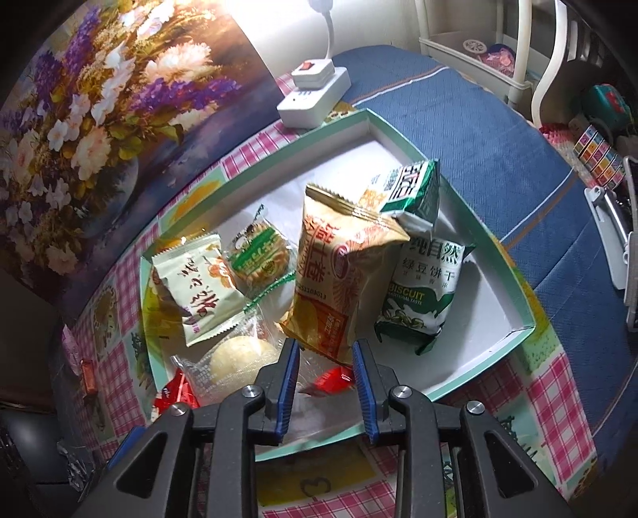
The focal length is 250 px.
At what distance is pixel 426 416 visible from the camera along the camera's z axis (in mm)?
62

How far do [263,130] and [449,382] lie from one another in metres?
0.33

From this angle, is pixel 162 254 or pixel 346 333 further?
pixel 162 254

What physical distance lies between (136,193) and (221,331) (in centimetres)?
25.2

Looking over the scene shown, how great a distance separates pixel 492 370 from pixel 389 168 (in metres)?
0.18

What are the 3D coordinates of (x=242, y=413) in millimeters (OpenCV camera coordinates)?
(-25, 42, 66)

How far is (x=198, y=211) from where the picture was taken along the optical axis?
21.8 cm

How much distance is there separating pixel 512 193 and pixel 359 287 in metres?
0.17

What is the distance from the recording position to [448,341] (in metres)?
0.15

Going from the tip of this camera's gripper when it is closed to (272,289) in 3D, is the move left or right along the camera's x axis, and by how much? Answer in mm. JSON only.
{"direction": "left", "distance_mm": 38}

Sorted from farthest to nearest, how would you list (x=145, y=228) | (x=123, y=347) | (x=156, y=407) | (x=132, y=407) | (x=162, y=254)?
(x=145, y=228) → (x=123, y=347) → (x=132, y=407) → (x=162, y=254) → (x=156, y=407)

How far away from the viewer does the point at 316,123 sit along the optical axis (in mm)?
232

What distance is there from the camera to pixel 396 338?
15.1 cm

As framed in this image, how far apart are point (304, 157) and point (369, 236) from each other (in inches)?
5.57

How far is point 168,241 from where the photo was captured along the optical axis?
208 mm

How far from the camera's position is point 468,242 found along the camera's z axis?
15.6 centimetres

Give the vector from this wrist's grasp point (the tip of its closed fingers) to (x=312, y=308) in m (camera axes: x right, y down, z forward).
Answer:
(-0.007, -0.020, 0.011)

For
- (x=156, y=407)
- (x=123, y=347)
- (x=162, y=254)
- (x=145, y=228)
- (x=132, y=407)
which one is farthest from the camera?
(x=145, y=228)

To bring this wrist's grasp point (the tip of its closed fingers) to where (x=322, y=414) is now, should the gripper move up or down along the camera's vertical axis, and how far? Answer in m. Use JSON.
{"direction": "down", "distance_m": 0.060}

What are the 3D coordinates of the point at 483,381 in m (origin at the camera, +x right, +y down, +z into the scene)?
(0.113, 0.071, 0.134)

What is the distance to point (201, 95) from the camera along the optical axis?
201 mm

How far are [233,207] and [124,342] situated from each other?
24.2 centimetres

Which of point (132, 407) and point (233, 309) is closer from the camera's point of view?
point (233, 309)

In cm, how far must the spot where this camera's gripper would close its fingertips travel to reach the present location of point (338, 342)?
1.2

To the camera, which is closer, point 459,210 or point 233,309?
point 459,210

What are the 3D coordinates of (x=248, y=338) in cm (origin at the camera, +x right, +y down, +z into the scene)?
(-5.0, 3.9, 15.7)

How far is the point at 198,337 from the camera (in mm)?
161
